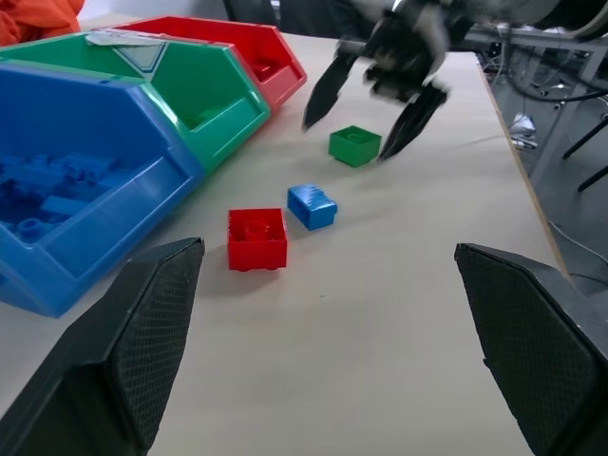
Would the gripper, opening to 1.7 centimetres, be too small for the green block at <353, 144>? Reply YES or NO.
YES

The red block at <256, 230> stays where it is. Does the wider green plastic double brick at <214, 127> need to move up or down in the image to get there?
Down

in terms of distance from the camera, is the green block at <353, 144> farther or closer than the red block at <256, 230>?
Farther

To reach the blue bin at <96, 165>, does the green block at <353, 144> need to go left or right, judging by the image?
Left

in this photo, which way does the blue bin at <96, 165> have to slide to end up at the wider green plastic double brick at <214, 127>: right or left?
Right

